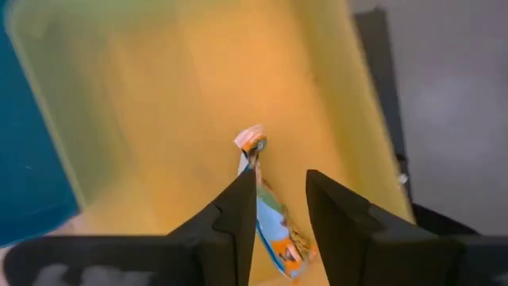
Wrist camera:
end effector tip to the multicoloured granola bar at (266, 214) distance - 0.092 meters
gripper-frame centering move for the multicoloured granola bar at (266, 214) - 0.001 meters to the left, 0.064 meters down
